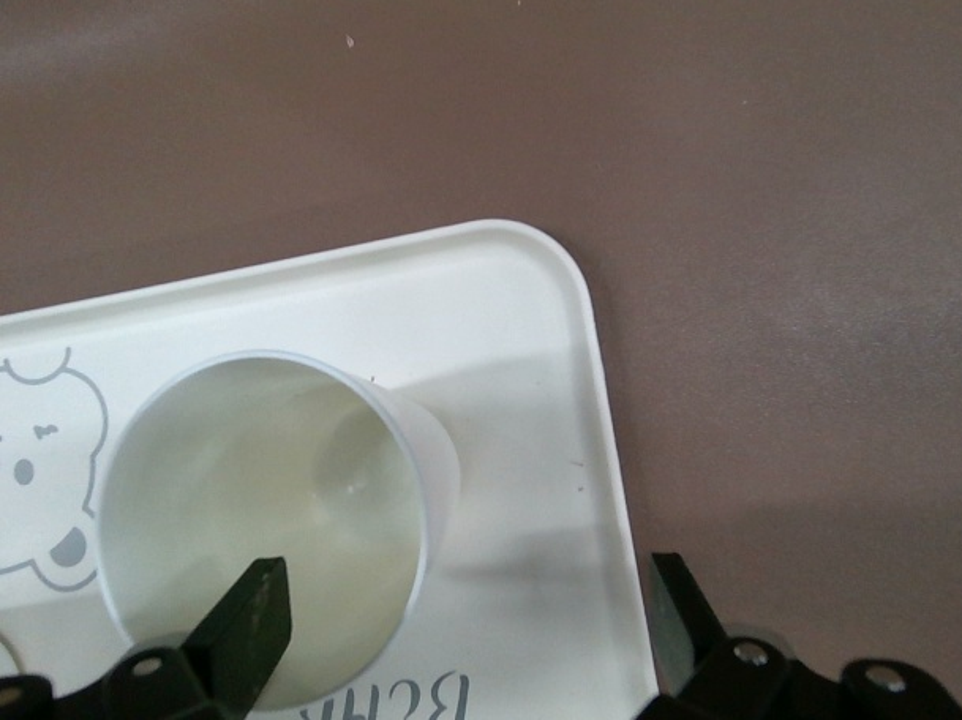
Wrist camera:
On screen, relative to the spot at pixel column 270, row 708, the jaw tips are higher.
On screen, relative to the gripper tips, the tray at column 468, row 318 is higher.
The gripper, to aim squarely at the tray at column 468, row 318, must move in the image up.
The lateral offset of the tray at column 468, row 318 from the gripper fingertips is 0.3 cm left.
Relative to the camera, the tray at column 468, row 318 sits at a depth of 21.1 cm.
